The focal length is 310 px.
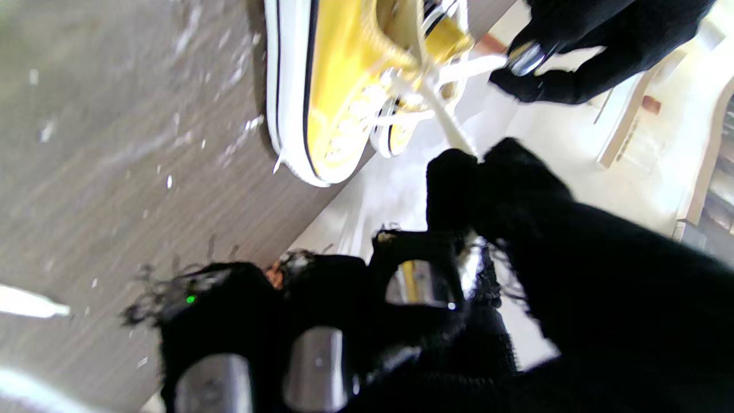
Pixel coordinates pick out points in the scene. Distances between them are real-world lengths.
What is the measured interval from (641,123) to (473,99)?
37.9cm

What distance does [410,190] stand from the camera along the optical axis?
0.565 meters

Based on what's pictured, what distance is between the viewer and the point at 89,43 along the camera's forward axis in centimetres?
10.1

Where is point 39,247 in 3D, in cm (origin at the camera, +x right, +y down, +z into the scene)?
(-14.9, 1.6, 14.1)

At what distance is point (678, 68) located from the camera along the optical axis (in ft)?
2.274

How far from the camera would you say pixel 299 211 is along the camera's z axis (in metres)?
0.424

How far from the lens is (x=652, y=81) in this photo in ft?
2.245

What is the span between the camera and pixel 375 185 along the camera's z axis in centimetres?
55.7

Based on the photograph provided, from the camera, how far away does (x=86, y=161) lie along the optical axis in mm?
132

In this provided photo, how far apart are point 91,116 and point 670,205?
0.869 metres

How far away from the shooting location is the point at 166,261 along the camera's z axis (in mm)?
237

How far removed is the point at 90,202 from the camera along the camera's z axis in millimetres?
148

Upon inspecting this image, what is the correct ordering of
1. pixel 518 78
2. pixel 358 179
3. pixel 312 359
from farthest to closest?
pixel 358 179 > pixel 518 78 > pixel 312 359

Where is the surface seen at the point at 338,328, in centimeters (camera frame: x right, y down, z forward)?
(-0.6, 2.6, 6.9)

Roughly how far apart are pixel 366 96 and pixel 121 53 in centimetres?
11.9

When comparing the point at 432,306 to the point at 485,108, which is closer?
the point at 432,306

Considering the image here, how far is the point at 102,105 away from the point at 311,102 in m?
0.102

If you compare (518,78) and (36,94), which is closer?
(36,94)

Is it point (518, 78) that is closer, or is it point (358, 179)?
point (518, 78)

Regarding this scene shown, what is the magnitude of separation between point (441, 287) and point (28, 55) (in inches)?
5.29

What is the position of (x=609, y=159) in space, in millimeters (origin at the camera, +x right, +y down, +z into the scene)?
(491, -106, 622)

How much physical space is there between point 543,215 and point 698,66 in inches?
39.72

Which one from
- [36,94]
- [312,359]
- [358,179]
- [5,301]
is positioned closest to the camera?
[312,359]
